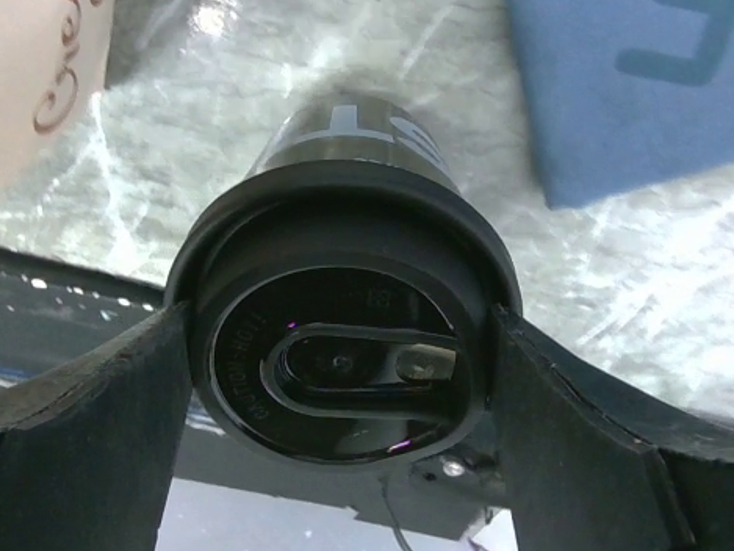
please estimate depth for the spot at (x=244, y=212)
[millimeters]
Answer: 135 millimeters.
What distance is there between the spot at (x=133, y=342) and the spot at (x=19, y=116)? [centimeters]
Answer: 8.0 centimeters.
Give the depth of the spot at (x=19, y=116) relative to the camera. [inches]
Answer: 6.1 inches.
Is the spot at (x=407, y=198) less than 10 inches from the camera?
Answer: Yes.
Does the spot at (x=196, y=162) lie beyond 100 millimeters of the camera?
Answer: Yes.
